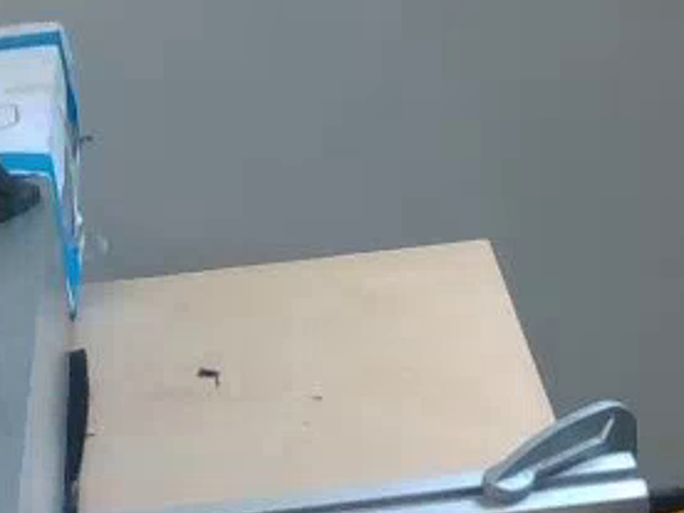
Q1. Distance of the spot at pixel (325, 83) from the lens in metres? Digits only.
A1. 1.328

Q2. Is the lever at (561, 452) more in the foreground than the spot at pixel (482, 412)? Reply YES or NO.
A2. YES.

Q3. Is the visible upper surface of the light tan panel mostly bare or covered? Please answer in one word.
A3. Bare

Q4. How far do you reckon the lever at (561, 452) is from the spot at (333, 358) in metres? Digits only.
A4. 0.170

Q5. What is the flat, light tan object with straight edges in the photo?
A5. It appears to be a wooden board or panel.

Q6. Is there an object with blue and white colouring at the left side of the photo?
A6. Yes, there is.

